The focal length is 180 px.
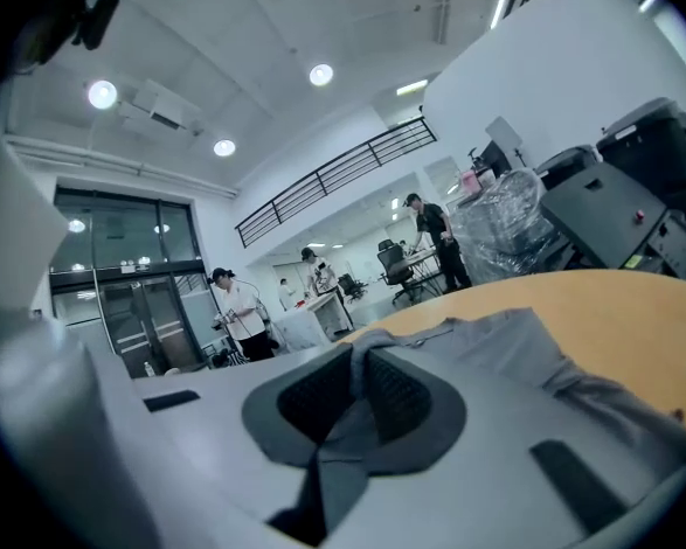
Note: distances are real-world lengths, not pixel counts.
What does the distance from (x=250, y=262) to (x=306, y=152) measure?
3.56 m

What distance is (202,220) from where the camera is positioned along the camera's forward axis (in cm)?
403.7

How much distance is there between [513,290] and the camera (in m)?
0.35

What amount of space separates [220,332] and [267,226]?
3109 mm

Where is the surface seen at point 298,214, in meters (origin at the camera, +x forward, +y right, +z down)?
(4.332, -1.159, -1.532)

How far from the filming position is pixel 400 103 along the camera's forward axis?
4.02m

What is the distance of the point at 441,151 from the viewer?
9.950ft

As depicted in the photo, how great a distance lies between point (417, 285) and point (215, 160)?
21.436 ft

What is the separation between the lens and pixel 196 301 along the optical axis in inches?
145.51

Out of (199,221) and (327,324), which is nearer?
(327,324)

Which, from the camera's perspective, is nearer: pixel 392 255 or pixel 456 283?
pixel 456 283

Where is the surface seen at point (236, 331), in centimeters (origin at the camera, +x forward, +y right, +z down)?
(189.3, -124.2, 67.4)

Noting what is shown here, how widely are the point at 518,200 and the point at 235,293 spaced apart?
2.59 metres

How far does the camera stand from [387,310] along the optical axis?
3.19m

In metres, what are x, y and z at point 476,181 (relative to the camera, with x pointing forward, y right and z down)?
(0.856, 0.851, -0.587)

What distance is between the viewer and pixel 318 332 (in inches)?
84.62

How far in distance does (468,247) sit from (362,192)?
3.24 metres

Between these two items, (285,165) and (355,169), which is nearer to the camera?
(355,169)

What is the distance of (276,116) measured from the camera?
144.98 inches

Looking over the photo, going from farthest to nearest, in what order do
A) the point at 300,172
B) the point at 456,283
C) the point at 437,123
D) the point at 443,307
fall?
the point at 300,172 > the point at 437,123 > the point at 456,283 > the point at 443,307

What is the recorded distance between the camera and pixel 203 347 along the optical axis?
11.354ft

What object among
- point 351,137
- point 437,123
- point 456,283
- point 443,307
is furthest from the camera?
point 351,137

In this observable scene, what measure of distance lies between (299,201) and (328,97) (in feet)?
10.05
